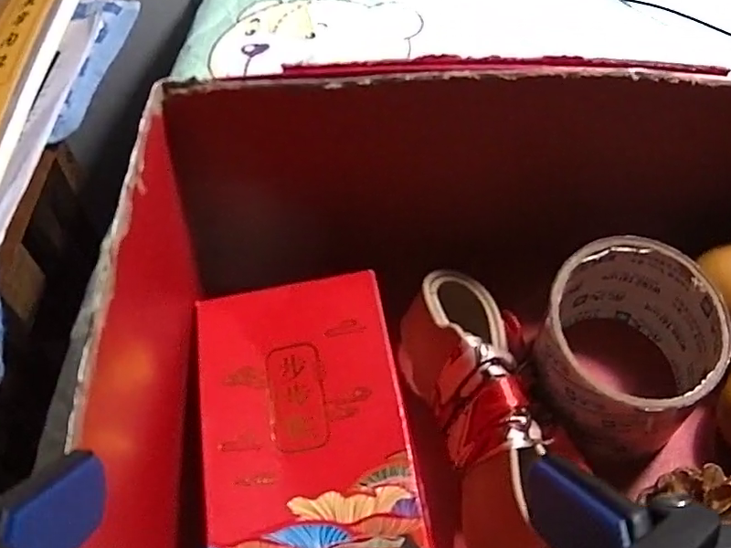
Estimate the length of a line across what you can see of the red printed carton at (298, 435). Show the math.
Real span ≈ 7.9 cm
Edge pixels: (202, 440), (407, 431)
Span in the image = √((407 - 202)² + (440 - 431)²) = 205 px
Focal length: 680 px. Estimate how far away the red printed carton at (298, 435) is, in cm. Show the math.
Distance = focal length · real span / span in the image = 680 · 7.9 / 205 = 26.2 cm
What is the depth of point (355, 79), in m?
0.25
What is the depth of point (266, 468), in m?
0.25
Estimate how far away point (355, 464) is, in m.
0.25
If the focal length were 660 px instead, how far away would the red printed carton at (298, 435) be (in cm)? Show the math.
Distance = focal length · real span / span in the image = 660 · 7.9 / 205 = 25.4 cm
